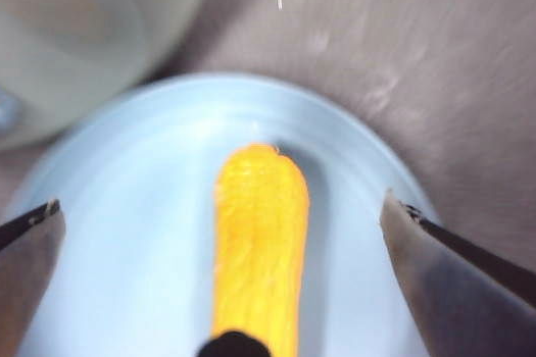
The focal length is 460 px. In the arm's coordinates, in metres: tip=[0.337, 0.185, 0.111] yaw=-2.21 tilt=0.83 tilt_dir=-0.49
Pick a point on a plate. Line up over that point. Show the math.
Plate: at (127, 218)
Going straight down, the gripper lands at: (248, 249)
Gap right in the picture ≈ -0.066 m
Gap up in the picture ≈ 0.023 m
Picture right, in the arm's axes = (cos(yaw), sin(yaw)) = (cos(-2.21), sin(-2.21)) = (-0.597, -0.803)
Picture up, in the arm's axes = (-sin(yaw), cos(yaw)) = (0.803, -0.597)
Move = gap right × picture right + gap up × picture up = -0.066 × (-0.597, -0.803) + 0.023 × (0.803, -0.597) = (0.058, 0.039) m
Goal = tip + move = (0.337, 0.185) + (0.058, 0.039) = (0.395, 0.224) m
Distance to move = √(0.058² + 0.039²) = 0.070 m
Lined up already (within 0.02 m)? 0.070 ≥ 0.02, so no
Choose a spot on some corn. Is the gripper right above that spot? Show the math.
Corn: at (259, 237)
Going straight down, the gripper lands at: (248, 249)
Gap right in the picture ≈ 0.005 m
Gap up in the picture ≈ 0.005 m
Picture right, in the arm's axes = (cos(yaw), sin(yaw)) = (cos(-2.21), sin(-2.21)) = (-0.597, -0.803)
Picture up, in the arm's axes = (-sin(yaw), cos(yaw)) = (0.803, -0.597)
Move = gap right × picture right + gap up × picture up = 0.005 × (-0.597, -0.803) + 0.005 × (0.803, -0.597) = (0.001, -0.007) m
Goal = tip + move = (0.337, 0.185) + (0.001, -0.007) = (0.338, 0.178) m
Distance to move = √(0.001² + (-0.007)²) = 0.007 m
Lined up (within 0.02 m)? 0.007 < 0.02, so yes
